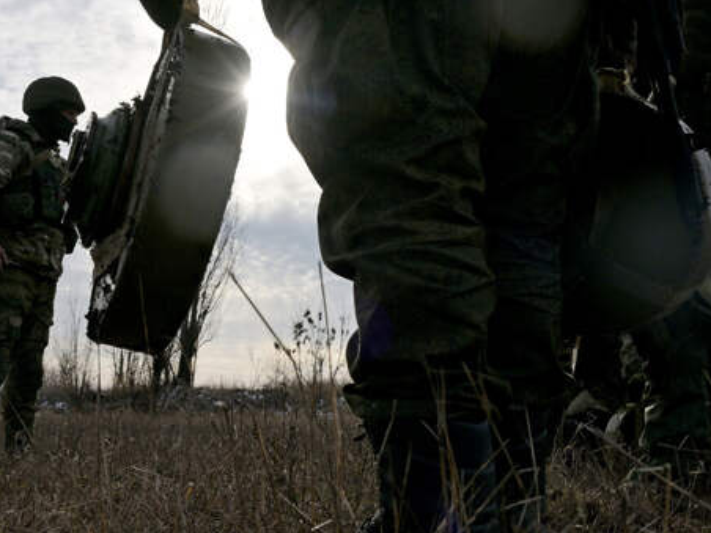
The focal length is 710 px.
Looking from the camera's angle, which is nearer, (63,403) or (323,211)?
(323,211)

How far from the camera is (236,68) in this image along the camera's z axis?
4.63ft

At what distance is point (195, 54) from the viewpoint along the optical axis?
4.42 ft

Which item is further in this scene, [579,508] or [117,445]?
[117,445]

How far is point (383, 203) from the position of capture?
0.90m

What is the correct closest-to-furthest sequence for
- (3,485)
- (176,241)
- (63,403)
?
(176,241), (3,485), (63,403)

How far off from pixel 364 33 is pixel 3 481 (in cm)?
186

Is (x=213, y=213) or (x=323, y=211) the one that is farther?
(x=213, y=213)

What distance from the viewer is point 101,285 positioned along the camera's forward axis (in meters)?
1.50

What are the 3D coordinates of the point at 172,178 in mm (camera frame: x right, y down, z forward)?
(-328, -158, 1286)

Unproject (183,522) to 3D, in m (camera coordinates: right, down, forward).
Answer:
(-0.24, 0.35, 0.98)

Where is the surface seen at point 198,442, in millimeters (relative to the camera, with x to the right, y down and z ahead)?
(-707, 796, 3211)

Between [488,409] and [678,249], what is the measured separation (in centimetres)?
67

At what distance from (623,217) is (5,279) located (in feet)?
11.5

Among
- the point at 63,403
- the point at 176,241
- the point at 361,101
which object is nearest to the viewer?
the point at 361,101

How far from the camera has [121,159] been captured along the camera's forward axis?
1.45m

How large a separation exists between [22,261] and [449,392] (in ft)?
12.1

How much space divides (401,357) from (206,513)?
83cm

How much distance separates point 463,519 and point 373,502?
3.04ft

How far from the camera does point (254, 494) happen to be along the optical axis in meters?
1.17

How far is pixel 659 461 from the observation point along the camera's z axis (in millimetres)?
1893

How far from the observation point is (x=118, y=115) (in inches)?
59.4

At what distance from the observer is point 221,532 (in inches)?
53.9
